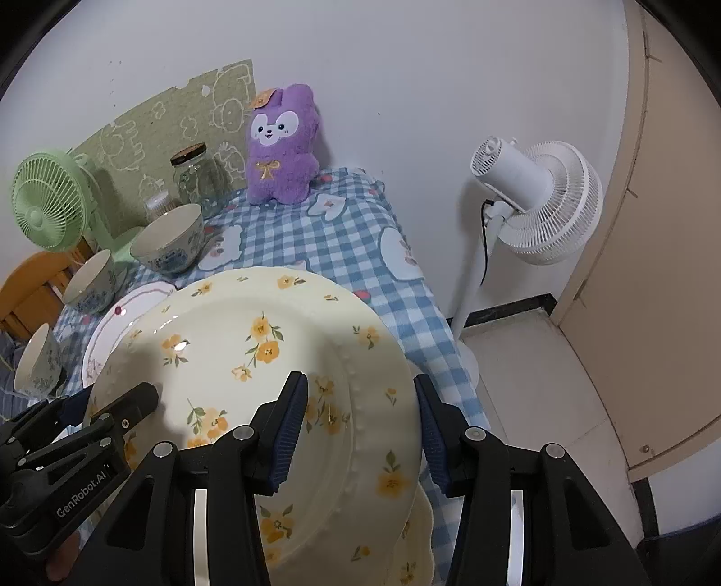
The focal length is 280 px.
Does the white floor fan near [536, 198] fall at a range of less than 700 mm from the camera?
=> Yes.
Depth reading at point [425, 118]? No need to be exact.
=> Approx. 471 mm.
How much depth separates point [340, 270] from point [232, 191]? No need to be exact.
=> Approx. 189 mm.
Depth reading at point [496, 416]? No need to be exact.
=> Approx. 856 mm.
